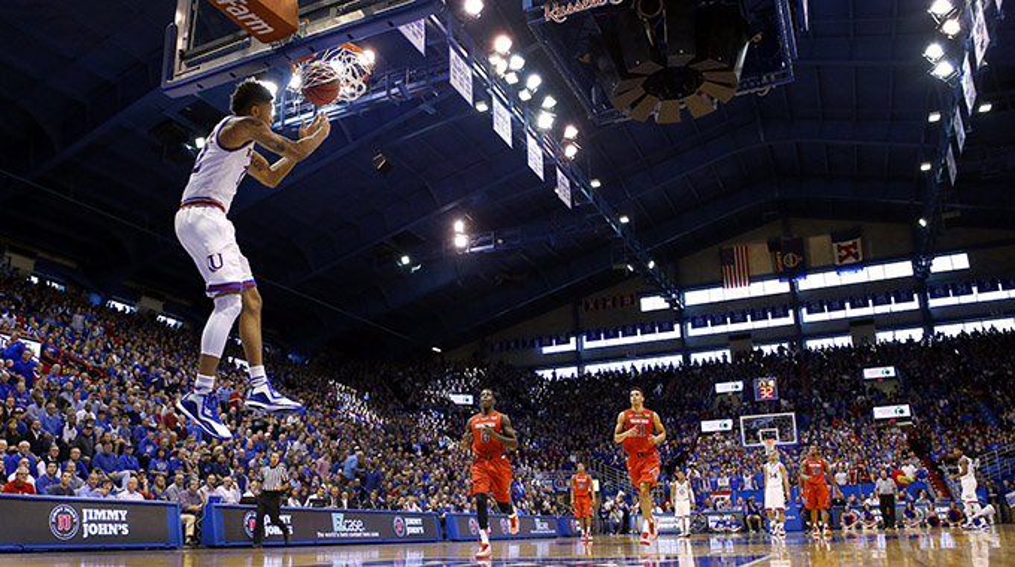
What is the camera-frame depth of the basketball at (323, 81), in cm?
564.5
